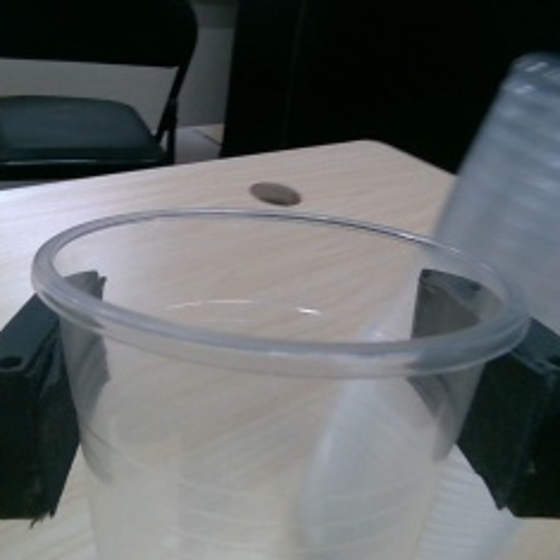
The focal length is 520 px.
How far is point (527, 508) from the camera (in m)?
0.074
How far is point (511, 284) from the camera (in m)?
0.081
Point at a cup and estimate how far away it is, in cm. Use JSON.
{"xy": [272, 411], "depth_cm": 6.0}
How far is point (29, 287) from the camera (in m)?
0.318
